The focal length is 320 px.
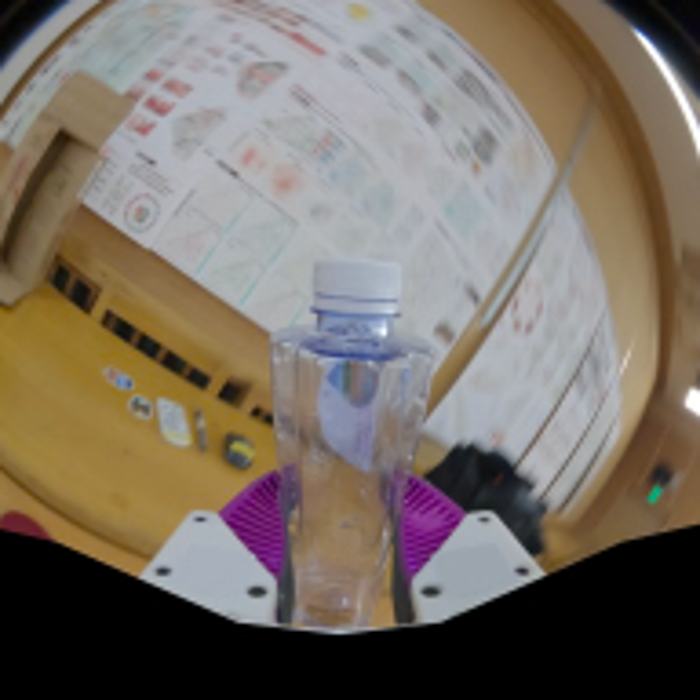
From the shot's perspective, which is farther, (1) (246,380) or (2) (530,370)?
(2) (530,370)

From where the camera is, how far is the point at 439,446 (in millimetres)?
1098

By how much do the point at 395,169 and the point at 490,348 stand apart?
66.9 centimetres

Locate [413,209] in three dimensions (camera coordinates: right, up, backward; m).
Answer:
(0.168, 0.363, -0.761)

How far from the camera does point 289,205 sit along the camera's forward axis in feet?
2.124

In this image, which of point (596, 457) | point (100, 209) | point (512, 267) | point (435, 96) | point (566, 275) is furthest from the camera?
point (596, 457)

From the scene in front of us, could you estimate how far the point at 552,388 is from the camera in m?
1.356

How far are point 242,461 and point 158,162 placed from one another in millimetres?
630

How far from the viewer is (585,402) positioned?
162.4 cm

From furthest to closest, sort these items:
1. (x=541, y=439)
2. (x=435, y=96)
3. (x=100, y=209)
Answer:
(x=541, y=439)
(x=435, y=96)
(x=100, y=209)

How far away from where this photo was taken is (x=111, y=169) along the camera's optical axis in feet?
1.472

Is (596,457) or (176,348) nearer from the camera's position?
(176,348)

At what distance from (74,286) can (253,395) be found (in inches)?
20.92

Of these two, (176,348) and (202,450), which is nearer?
(202,450)

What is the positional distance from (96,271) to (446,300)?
3.035 feet

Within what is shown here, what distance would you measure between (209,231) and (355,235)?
13.28 inches

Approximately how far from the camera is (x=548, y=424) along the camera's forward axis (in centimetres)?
146.9

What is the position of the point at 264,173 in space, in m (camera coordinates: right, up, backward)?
(-0.184, 0.385, -0.600)

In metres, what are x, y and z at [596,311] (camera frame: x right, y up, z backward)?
(1.346, 0.201, -1.336)

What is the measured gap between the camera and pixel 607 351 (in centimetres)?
154.8

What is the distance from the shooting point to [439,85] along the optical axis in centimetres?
66.0

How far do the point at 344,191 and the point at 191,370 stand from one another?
21.88 inches

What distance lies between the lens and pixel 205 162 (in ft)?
1.774
